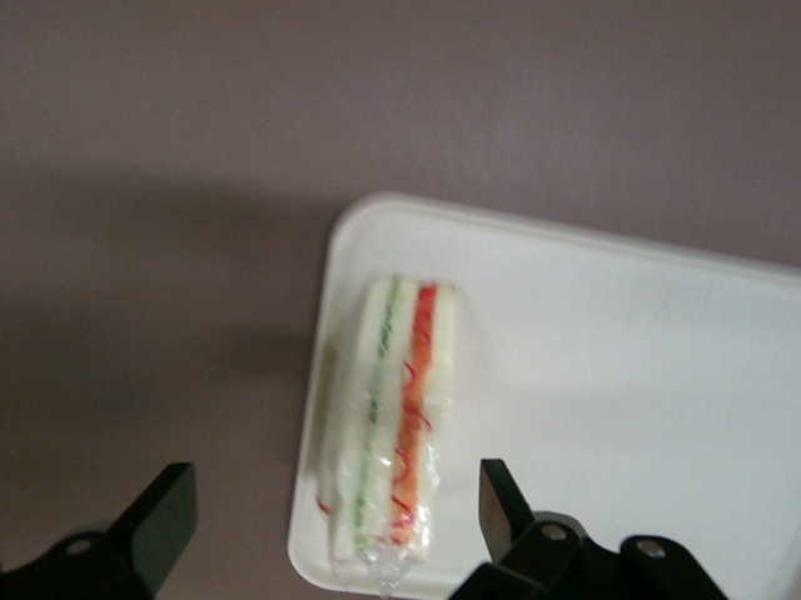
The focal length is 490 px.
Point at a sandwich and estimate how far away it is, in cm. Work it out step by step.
Location: (394, 414)
Endpoints: (365, 565), (408, 278)
Size in the image = sqrt((408 - 365)^2 + (565 - 278)^2) = 290 px
Physical size ≈ 15.0 cm
Distance from the camera = focal length * physical size / size in the image = 490 * 15.0 / 290 = 25.3 cm
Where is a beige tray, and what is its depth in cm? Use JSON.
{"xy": [625, 363], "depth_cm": 30.6}
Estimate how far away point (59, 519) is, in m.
0.319
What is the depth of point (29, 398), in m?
0.296
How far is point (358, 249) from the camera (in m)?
0.279
